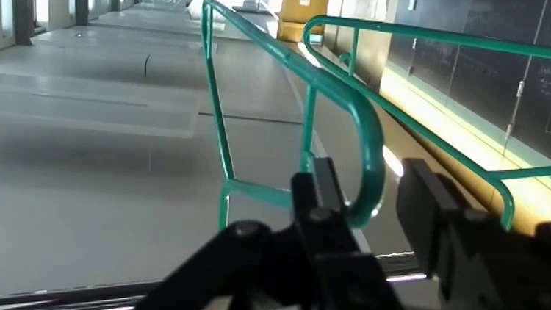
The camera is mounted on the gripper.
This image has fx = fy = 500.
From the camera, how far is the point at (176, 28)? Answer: ~824cm.
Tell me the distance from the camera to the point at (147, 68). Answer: ~681cm.
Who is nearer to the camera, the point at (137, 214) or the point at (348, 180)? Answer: The point at (137, 214).
